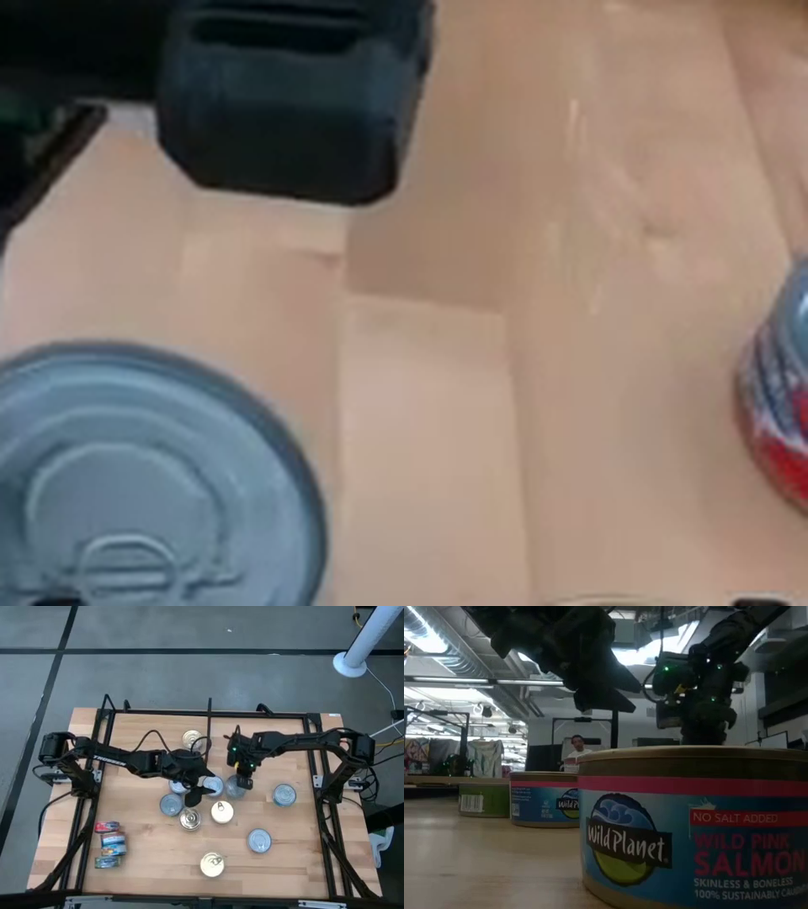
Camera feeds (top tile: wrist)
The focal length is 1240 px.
how far is point 117,36 from point 629,259 in real life

About 23.1 centimetres.

Point 262,519 and point 74,450: distance?

About 4.2 centimetres.

does point 262,519 sit closer to the lens than point 629,259 does
Return a boolean.

True

